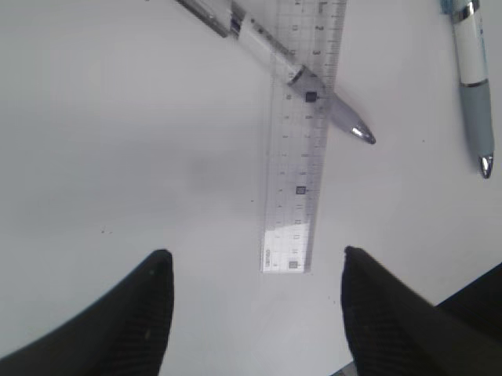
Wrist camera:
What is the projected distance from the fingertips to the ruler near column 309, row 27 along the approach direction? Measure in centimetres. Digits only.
8.9

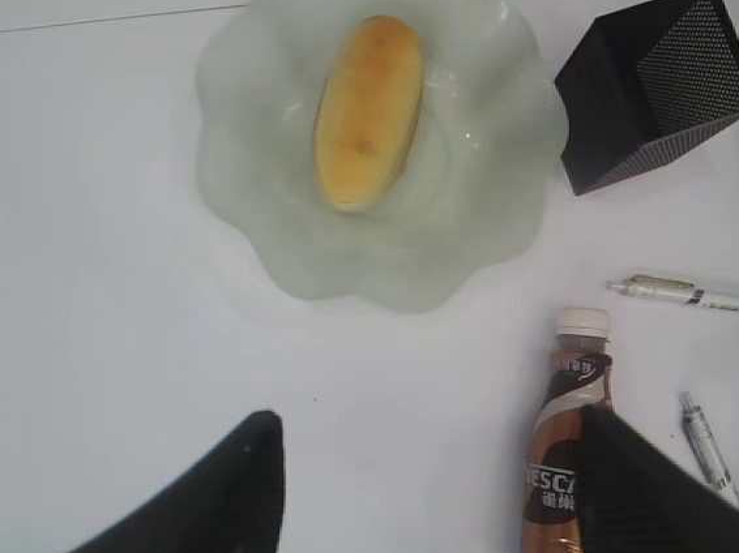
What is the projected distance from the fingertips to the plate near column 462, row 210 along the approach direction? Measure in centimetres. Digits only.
30.9

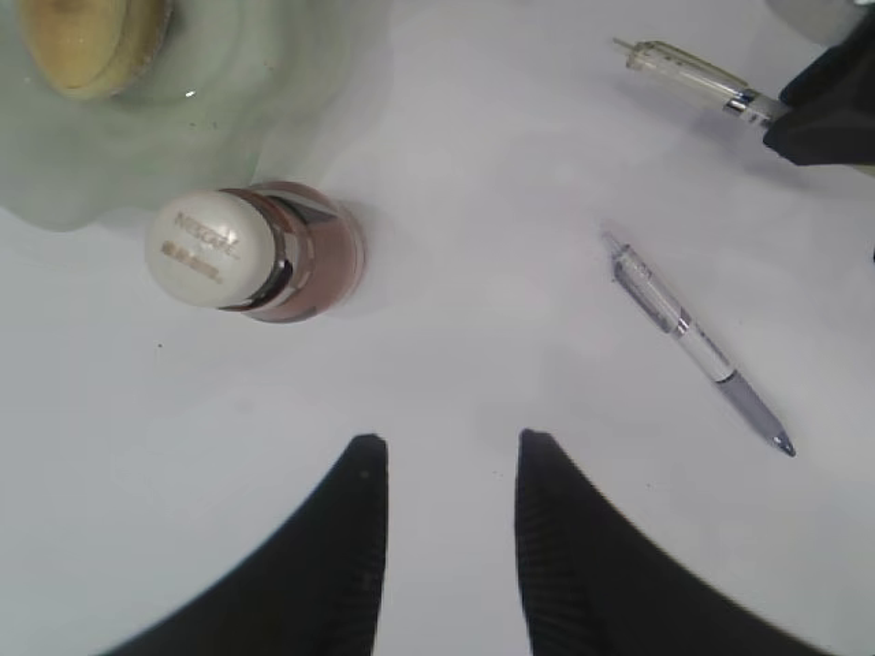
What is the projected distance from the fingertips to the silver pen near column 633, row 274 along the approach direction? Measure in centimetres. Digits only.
22.0

